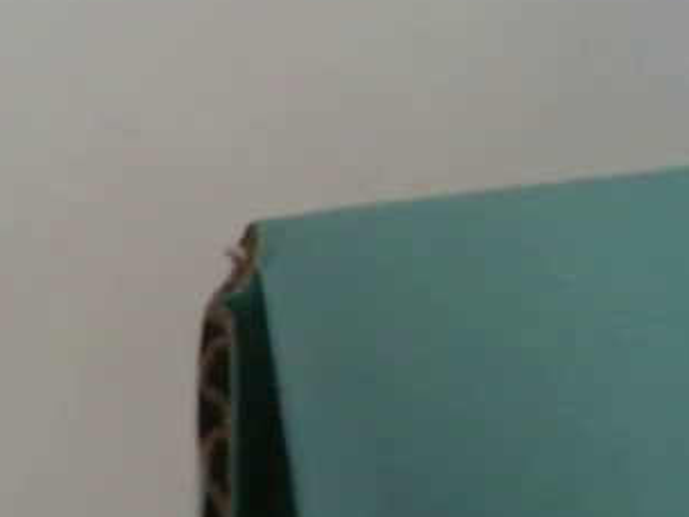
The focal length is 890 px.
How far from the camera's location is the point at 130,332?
9.17 inches

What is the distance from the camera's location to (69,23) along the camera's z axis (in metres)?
0.244

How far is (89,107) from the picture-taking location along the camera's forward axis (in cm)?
24.1

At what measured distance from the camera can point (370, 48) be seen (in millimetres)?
240

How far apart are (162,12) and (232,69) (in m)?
0.025

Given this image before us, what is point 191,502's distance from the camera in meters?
0.227

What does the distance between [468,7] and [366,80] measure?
1.24 inches

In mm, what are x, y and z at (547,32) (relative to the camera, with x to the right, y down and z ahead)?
(51, -56, 239)

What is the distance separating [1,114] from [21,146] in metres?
0.011

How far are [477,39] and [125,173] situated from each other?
98 mm

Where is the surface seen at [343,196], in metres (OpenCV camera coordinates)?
(-0.001, -0.016, 0.235)

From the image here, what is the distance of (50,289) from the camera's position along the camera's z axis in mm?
235

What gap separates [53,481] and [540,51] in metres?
0.170

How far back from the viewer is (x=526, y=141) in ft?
0.773

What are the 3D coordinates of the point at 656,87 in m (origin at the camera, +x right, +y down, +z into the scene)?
(0.077, -0.042, 0.236)

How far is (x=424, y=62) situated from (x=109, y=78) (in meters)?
0.084

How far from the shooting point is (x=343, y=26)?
241mm

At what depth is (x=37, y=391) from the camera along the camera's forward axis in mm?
232
